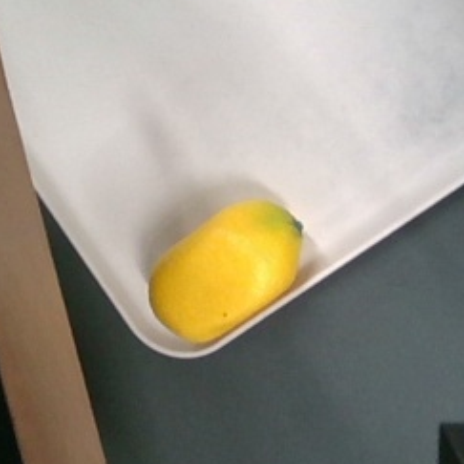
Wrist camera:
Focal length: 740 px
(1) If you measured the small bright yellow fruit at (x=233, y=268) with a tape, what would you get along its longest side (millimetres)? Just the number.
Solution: 80
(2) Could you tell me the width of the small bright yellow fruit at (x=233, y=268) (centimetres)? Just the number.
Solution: 5
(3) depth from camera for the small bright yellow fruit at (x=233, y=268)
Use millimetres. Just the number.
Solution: 335
